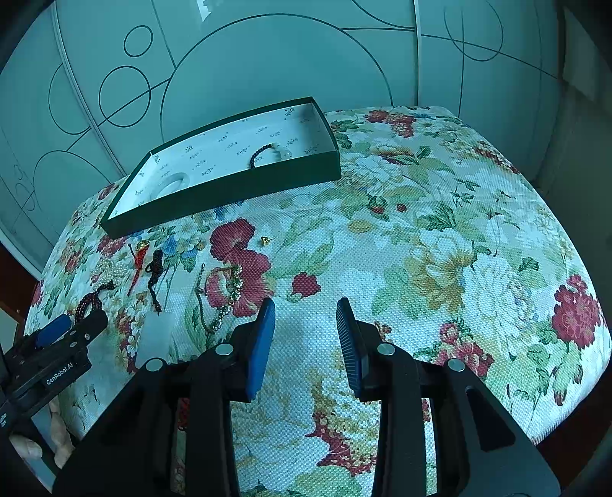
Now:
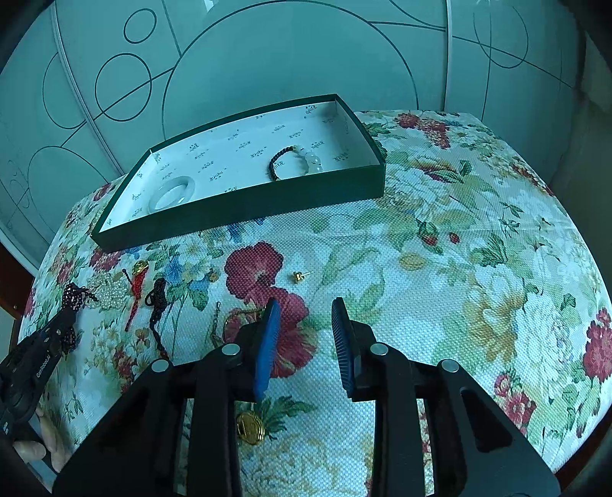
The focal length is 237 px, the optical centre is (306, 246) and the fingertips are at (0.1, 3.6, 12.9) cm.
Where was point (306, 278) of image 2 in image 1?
[271, 241]
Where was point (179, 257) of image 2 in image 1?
[174, 235]
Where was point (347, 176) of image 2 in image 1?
[309, 162]
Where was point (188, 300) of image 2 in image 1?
[180, 265]
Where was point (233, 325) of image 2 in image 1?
[214, 280]
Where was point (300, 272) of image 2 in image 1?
[266, 237]
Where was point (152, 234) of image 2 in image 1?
[153, 219]
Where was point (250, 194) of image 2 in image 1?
[232, 181]
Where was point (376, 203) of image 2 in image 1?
[334, 184]
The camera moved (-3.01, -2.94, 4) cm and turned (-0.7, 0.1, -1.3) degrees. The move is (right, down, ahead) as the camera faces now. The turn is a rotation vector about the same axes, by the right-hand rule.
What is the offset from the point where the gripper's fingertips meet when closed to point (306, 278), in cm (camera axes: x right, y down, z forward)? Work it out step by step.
Match in image 1: (271, 241)
Lens distortion: small
Without the rotation = (271, 241) rotated by (0.7, -0.1, 1.3) degrees = (271, 237)
Disparity in y = 237 - 278 = -41 px
Pixels from centre = 237 - 246 = -9 px
Depth = (focal length · move down - pixels from centre · move ahead) / disparity = (237 · (-2.94) - (-9) · 4) / (-41) = (-696.78 - (-36)) / (-41) = -660.78 / (-41) = 16.1 cm
Right of the camera = (x - centre x) · depth / focal length = (306 - 306) · 16.1 / 237 = 0.0 cm
Down from the camera = (y - centre y) · depth / focal length = (278 - 246) · 16.1 / 237 = 2.2 cm
Offset = (right, down, depth) - fingertips = (0.0, 2.2, 16.1) - (0.1, 3.6, 12.9) = (-0.1, -1.4, 3.2) cm
Between the fingers? no
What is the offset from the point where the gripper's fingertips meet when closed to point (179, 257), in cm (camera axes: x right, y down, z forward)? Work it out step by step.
Match in image 1: (174, 235)
Lens distortion: too large to triangulate
Estimated depth ≈ 19.7 cm
Right of the camera ≈ -11.8 cm
Down from the camera ≈ 1.0 cm
Offset = (right, down, depth) - fingertips = (-11.8, 1.0, 19.7) - (0.1, 3.6, 12.9) = (-11.9, -2.6, 6.8) cm
Between the fingers? no
